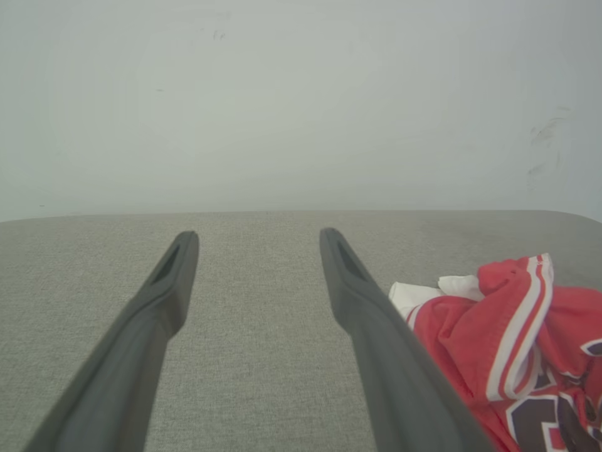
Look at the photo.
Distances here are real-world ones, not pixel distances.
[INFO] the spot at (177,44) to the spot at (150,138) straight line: 0.174 meters
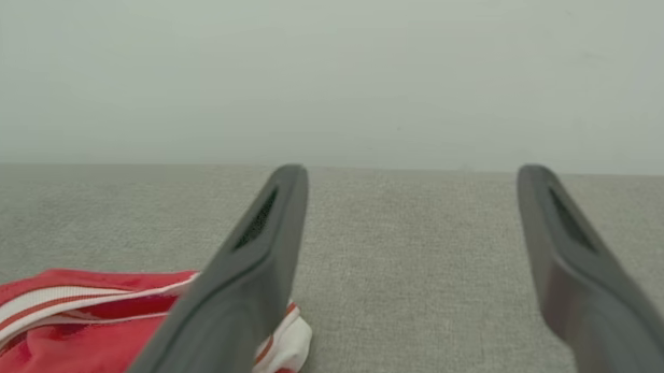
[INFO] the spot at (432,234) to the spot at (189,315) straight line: 0.345 meters
